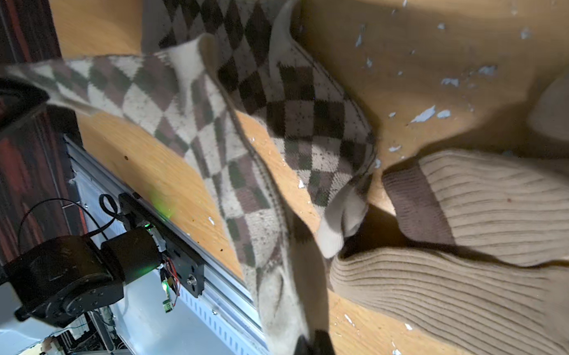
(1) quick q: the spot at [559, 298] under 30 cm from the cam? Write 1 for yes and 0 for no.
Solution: 1
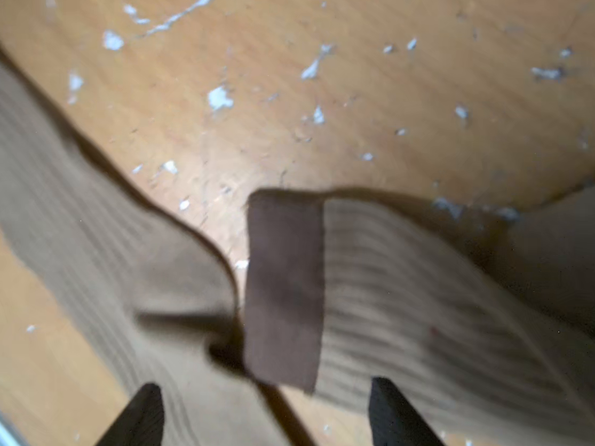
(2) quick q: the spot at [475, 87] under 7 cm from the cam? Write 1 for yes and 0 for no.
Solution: 0
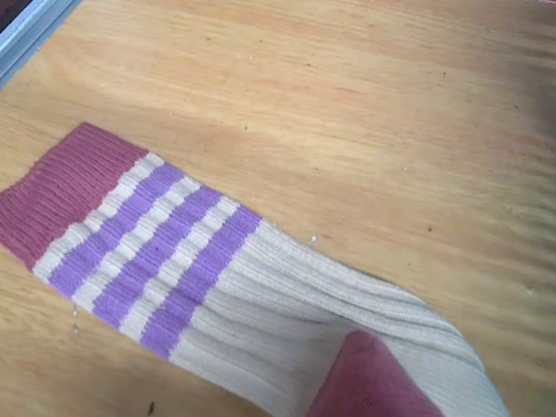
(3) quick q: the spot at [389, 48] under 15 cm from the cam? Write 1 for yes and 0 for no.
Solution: 0
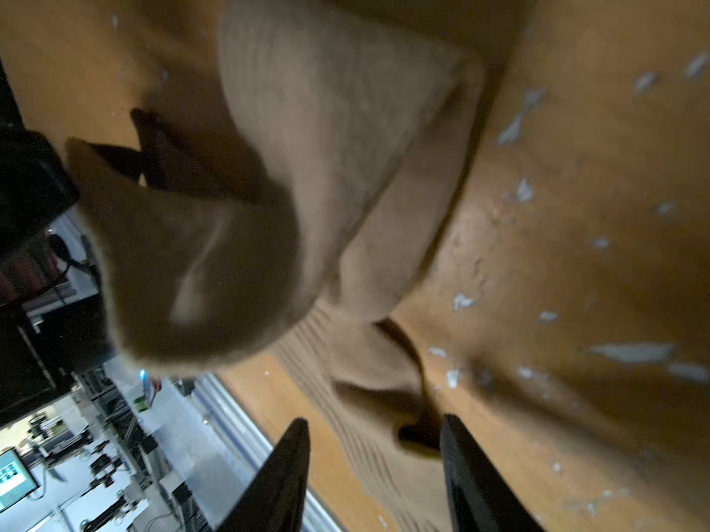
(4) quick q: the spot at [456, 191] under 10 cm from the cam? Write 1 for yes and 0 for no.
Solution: 1
